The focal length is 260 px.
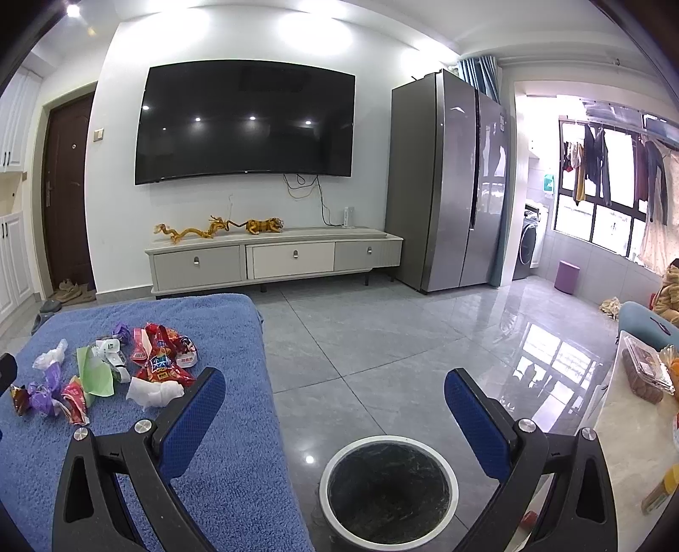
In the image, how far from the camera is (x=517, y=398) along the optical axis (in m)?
0.880

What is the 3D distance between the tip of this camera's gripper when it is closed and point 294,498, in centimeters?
15.3

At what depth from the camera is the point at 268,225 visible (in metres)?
1.688

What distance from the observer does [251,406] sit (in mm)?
273

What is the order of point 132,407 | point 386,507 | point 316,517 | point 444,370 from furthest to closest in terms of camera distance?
1. point 444,370
2. point 316,517
3. point 386,507
4. point 132,407

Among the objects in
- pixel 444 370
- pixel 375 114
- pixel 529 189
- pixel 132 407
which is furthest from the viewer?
pixel 529 189

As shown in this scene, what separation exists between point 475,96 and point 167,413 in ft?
7.940

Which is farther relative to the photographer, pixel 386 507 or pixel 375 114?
pixel 375 114

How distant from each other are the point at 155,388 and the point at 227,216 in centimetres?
166.4

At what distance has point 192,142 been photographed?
1298mm

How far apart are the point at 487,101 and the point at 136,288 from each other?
3.179 meters

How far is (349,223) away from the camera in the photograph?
205.5 centimetres

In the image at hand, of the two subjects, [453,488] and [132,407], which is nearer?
[132,407]

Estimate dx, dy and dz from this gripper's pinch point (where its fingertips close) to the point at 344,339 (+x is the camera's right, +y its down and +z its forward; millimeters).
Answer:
(46, 181, 1186)

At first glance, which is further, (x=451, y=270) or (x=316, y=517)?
(x=451, y=270)

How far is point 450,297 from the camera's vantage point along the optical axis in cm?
191.3

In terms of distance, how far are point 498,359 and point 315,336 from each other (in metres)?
0.983

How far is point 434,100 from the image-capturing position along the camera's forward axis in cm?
139.0

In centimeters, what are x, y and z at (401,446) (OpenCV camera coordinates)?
(13.5, 30.5, 45.5)

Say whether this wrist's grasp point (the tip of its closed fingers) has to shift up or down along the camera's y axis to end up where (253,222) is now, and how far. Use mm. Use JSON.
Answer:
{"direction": "up", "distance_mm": 532}

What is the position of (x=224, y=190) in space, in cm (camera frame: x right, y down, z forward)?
(-75.8, -72.6, 157.8)

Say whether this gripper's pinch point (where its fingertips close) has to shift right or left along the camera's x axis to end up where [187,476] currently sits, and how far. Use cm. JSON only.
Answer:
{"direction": "left", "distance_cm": 14.0}

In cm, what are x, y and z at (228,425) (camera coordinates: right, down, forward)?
(-11.6, 14.1, 24.3)

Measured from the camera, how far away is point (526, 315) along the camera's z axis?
66.23 inches

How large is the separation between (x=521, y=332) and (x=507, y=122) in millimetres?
1898

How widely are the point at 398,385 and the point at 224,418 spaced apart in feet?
2.855

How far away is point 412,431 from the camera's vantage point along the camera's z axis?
0.779 metres
